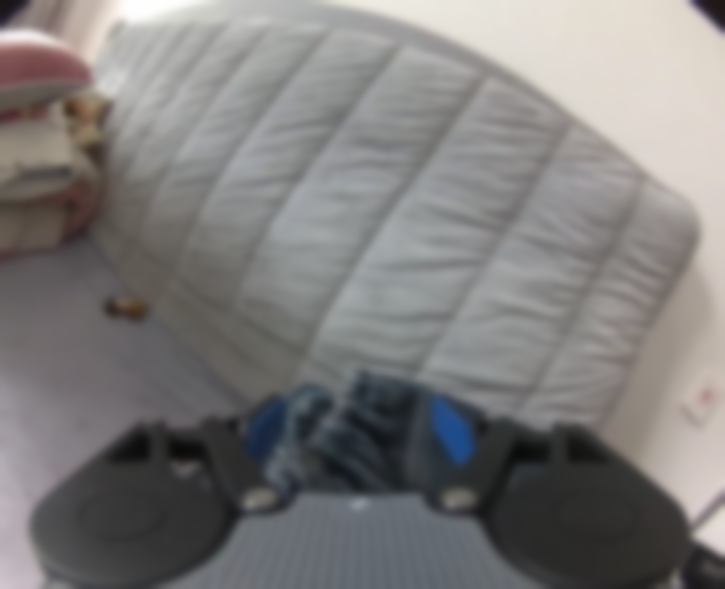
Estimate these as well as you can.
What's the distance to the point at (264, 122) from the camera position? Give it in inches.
approx. 18.4 inches
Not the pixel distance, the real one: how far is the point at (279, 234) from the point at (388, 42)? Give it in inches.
approx. 14.6 inches
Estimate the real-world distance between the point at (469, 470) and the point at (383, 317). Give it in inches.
approx. 14.3 inches
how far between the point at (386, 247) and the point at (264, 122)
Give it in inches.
approx. 11.7 inches
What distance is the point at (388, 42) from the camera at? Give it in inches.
approx. 16.2 inches
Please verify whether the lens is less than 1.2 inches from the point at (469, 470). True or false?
false
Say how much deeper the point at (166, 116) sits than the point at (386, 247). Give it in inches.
approx. 3.8 inches
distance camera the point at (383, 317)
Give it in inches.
approx. 16.9 inches
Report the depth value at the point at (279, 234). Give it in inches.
approx. 18.4 inches
